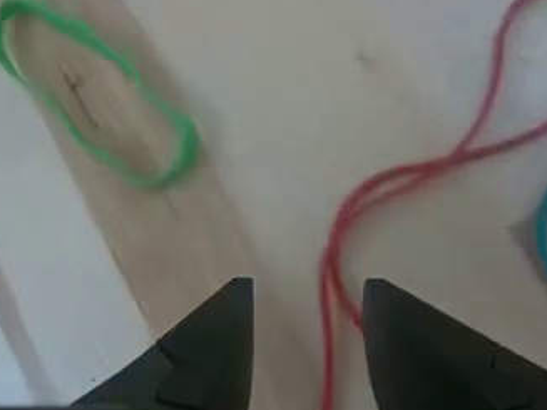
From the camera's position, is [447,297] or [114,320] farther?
[114,320]

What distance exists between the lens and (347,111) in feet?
0.445

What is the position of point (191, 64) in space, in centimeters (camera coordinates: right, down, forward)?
(-2.2, -3.8, 14.8)

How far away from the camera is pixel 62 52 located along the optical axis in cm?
16.0

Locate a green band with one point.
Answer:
[97, 91]

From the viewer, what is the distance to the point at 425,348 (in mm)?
77

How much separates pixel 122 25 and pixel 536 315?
0.130 metres

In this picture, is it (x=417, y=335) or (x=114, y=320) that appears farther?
(x=114, y=320)

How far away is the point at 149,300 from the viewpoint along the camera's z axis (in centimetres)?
15.2

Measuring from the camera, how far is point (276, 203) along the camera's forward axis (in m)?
0.141

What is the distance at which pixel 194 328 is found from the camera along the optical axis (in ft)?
0.264

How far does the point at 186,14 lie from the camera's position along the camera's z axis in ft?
0.484

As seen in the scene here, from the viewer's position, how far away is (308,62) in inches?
5.45

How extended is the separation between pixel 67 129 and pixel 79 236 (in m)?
0.032

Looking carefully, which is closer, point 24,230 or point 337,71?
point 337,71

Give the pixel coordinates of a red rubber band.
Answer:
(455, 151)

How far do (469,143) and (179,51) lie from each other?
3.12 inches

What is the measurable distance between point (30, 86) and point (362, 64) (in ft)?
0.326

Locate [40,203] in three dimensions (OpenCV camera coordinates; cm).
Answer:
(-7.0, 0.0, 16.2)
